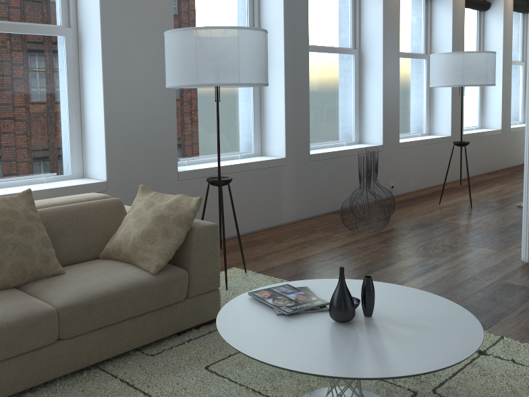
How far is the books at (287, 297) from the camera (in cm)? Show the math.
Opposite edges: (247, 292), (328, 302)
Physical span ≈ 35.0 cm
Apparent span = √((328 - 247)² + (302 - 292)²) = 82 px
Focal length ≈ 600 px
Distance from the camera = focal length × physical span / apparent span = 600 × 35.0 / 82 = 256.1 cm
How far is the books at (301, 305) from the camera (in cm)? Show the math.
Opposite edges: (273, 308), (328, 302)
Physical span ≈ 24.2 cm
Apparent span = √((328 - 273)² + (308 - 302)²) = 55 px
Distance from the camera = focal length × physical span / apparent span = 600 × 24.2 / 55 = 264.0 cm
